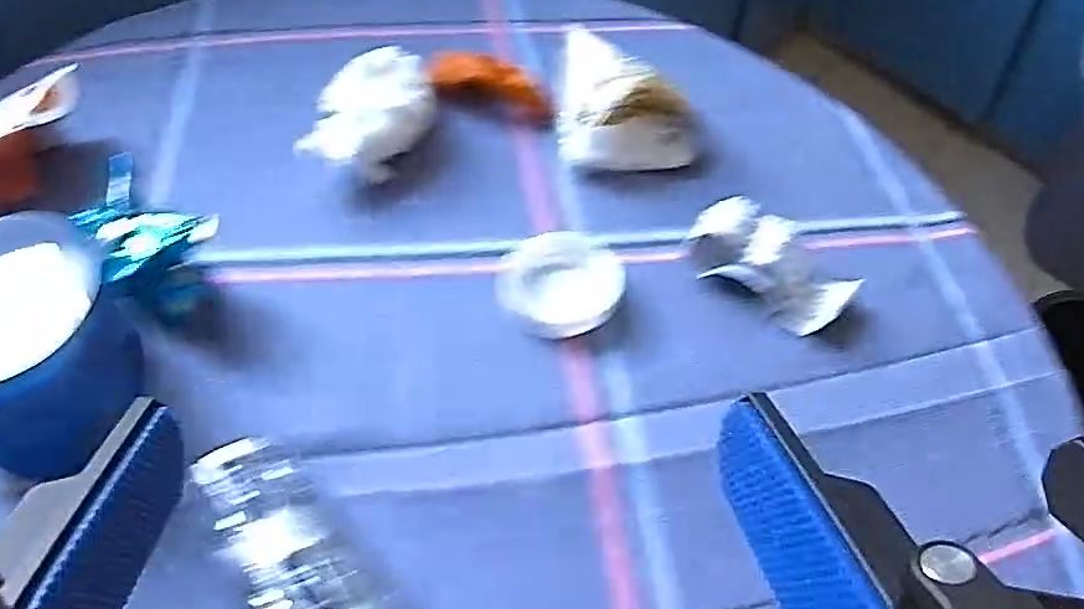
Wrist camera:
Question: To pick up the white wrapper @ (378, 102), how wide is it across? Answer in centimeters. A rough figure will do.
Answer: The span of the white wrapper @ (378, 102) from edge to edge is 5 centimeters.

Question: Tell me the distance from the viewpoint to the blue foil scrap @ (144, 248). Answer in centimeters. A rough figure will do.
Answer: The distance from the camera to the blue foil scrap @ (144, 248) is 25 centimeters.

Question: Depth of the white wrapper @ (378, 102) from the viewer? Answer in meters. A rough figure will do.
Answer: The white wrapper @ (378, 102) appears at a camera distance of 0.32 meters.

